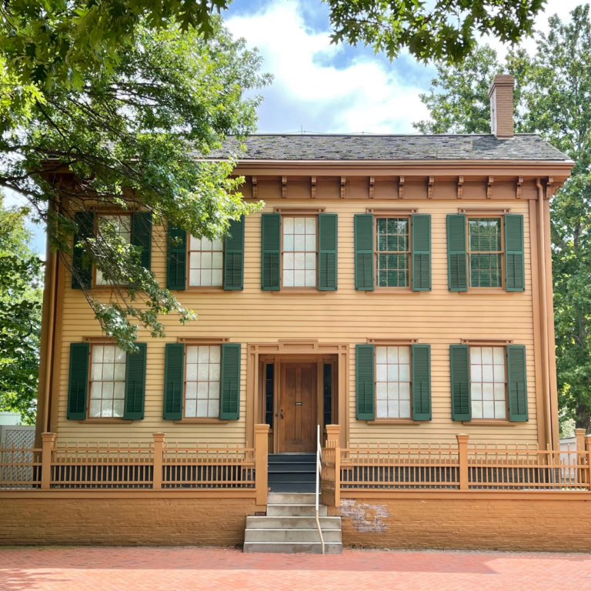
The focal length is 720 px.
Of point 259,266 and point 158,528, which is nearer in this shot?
point 158,528

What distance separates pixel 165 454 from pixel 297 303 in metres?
4.19

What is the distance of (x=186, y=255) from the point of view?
1582 cm

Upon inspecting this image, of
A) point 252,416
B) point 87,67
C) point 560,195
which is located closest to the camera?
point 87,67

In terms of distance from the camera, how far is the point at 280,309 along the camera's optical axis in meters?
15.7

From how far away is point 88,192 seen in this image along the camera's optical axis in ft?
50.4

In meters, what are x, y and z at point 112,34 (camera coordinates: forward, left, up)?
(5.33, 1.35, 1.92)

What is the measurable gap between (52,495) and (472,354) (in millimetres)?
8881

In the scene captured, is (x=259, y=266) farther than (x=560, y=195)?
No

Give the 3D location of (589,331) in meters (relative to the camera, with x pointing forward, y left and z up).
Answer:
(24.59, -9.97, -1.22)

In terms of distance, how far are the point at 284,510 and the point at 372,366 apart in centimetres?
379

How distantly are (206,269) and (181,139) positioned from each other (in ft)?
11.0

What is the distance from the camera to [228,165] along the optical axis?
13664mm

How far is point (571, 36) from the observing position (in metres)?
26.3

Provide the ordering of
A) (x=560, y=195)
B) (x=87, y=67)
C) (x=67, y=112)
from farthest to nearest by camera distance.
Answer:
(x=560, y=195), (x=67, y=112), (x=87, y=67)

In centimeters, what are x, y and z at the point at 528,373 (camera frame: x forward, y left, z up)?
(1539, -495, -166)

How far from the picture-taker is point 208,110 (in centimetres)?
1284

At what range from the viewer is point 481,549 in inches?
507

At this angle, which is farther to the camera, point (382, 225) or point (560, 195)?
point (560, 195)

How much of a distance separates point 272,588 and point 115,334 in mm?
5712

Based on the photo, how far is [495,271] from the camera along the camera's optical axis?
15.8 m

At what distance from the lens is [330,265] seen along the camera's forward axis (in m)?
15.7

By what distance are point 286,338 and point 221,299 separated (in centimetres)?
166
